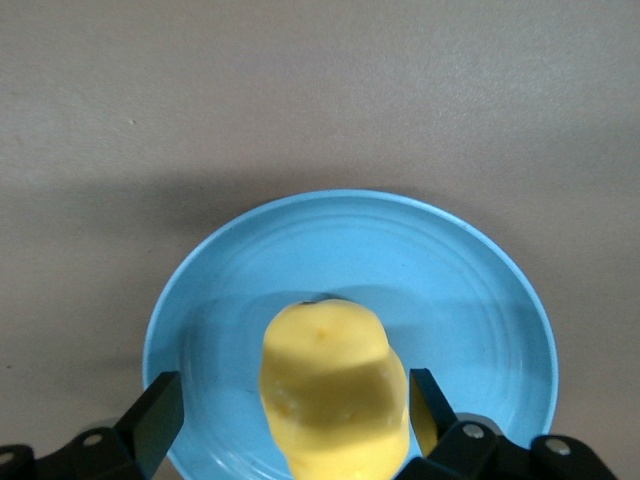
**Question:** Given 0.12 meters, is the spot at (243, 346) nearer the camera than that?
**Answer:** no

**Question:** Please report the distance between the lens and the potato located at (335, 390). Give it in metres. Leave out the unit.
**Answer:** 0.149

**Question:** Tell me how far it is between the potato located at (335, 390) and the blue plate located at (480, 290). Give it in metres. Leave out the unit.
**Answer:** 0.081

